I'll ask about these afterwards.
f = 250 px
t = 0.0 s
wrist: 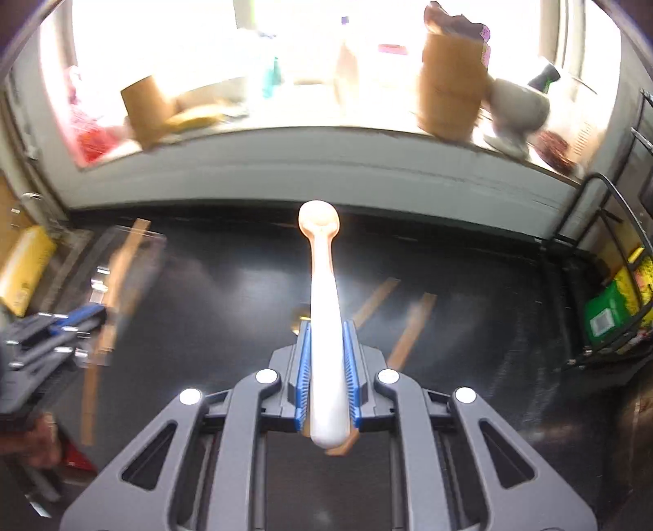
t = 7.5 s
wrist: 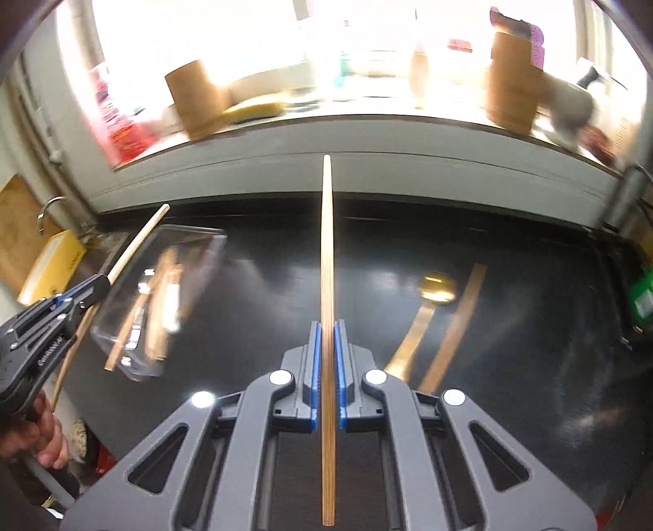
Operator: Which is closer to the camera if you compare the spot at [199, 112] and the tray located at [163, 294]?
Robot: The spot at [199, 112].
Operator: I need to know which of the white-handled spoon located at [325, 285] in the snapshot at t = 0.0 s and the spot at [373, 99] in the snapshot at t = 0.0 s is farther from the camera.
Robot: The spot at [373, 99] in the snapshot at t = 0.0 s.
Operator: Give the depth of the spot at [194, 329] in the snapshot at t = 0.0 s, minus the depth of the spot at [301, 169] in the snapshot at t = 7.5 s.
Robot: -0.072 meters.
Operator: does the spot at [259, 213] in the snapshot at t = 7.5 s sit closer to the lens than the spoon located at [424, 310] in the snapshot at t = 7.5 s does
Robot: No.
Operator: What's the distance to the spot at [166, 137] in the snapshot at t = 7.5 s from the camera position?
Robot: Approx. 0.416 meters.
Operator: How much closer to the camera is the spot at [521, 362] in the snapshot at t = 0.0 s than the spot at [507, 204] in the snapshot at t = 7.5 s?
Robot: 0.073 meters.
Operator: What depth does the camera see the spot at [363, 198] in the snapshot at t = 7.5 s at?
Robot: Approx. 0.381 meters.
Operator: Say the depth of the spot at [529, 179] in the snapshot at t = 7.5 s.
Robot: Approx. 0.270 meters.
